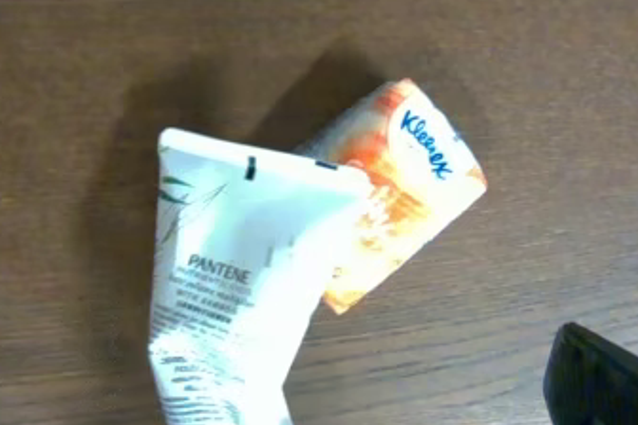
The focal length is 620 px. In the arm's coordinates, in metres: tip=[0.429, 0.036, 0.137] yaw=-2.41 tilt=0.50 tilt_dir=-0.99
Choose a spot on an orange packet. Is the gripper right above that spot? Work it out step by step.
Orange packet: pixel (390, 137)
Going straight down, the gripper lands at: (217, 265)
Gap right in the picture ≈ 0.061 m
Gap up in the picture ≈ 0.042 m
Picture right, in the arm's axes = (cos(yaw), sin(yaw)) = (cos(-2.41), sin(-2.41)) = (-0.744, -0.668)
Picture up, in the arm's axes = (-sin(yaw), cos(yaw)) = (0.668, -0.744)
Move = gap right × picture right + gap up × picture up = 0.061 × (-0.744, -0.668) + 0.042 × (0.668, -0.744) = (-0.017, -0.072) m
Goal = tip + move = (0.429, 0.036) + (-0.017, -0.072) = (0.412, -0.036) m
Length of the move = √((-0.017)² + (-0.072)²) = 0.074 m
Lined up (within 0.02 m)? 0.074 ≥ 0.02, so no
